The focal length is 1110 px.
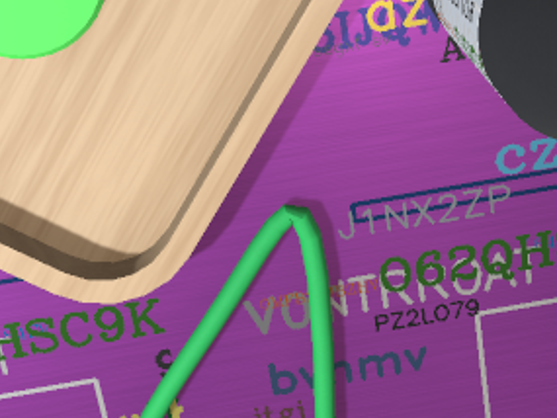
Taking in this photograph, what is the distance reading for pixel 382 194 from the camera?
32.3cm

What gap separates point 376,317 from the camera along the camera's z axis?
0.339 metres

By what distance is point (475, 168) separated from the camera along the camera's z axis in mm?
322

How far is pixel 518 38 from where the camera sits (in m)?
0.218

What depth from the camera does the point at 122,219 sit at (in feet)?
1.043
